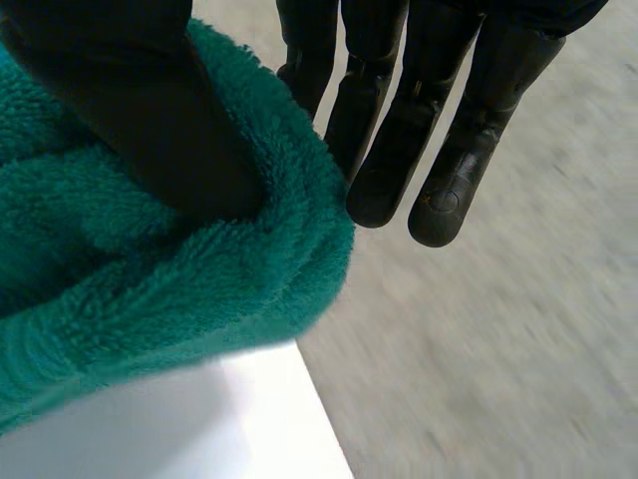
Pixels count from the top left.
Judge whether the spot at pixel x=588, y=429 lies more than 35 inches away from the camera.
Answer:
no
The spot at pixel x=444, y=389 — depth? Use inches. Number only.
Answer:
18
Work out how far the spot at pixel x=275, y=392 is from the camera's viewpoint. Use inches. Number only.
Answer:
17
